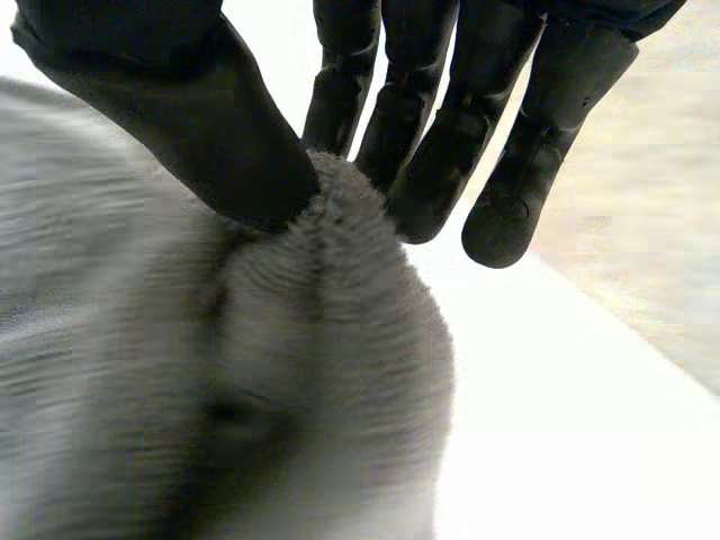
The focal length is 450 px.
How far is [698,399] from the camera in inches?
18.54

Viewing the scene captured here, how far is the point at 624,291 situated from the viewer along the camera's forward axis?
1.865 ft

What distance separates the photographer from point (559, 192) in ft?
2.100

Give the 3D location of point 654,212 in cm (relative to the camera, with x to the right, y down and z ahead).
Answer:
(37.2, -6.8, 54.8)

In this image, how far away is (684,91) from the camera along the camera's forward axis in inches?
20.89

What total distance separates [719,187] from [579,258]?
0.172 metres

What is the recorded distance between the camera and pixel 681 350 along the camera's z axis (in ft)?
1.706

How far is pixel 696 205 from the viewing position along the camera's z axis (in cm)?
51.6

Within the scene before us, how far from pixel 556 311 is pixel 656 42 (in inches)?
14.42

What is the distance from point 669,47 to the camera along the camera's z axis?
0.545 meters

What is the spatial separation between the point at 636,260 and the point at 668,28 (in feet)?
0.954

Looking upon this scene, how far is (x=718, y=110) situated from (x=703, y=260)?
173 mm

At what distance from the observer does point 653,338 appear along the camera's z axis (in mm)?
543

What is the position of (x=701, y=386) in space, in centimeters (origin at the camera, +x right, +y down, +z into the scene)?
(39.5, 13.7, 50.1)

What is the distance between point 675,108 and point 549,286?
262 mm

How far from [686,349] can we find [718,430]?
10.5 centimetres

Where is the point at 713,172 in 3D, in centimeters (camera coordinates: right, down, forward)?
(41.2, -10.8, 50.6)

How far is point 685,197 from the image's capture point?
52.5 cm
